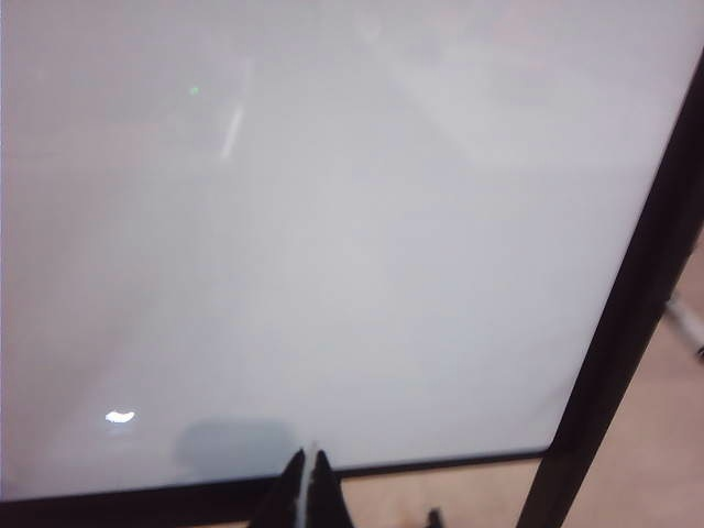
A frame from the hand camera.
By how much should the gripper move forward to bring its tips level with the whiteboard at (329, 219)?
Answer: around 20.6 cm
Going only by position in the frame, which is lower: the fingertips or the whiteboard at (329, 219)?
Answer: the fingertips
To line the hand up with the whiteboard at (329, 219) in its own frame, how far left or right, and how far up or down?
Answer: left 1.3 cm; down 5.3 cm
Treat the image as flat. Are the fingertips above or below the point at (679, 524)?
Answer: above
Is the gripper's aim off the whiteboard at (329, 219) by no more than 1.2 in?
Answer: nope
